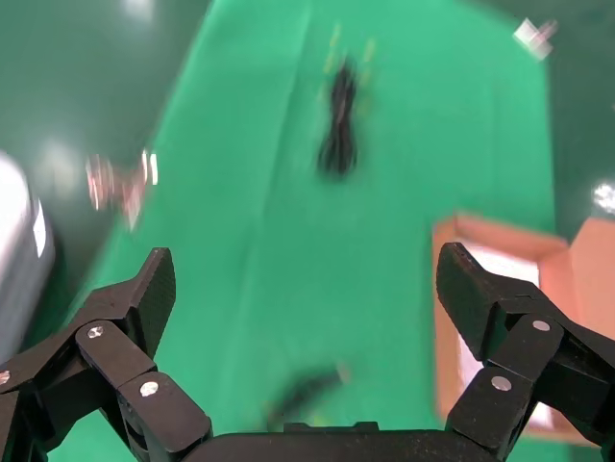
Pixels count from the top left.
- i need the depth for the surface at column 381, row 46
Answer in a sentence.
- The distance between the camera and the surface at column 381, row 46 comes out to 64.8 cm.
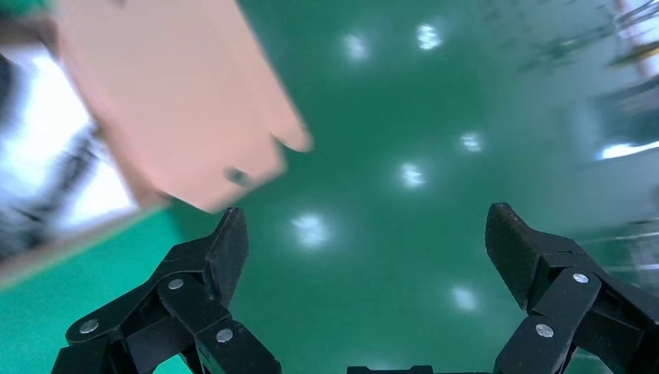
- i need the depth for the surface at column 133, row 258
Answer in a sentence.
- The distance between the camera and the surface at column 133, row 258 comes out to 46.2 cm.
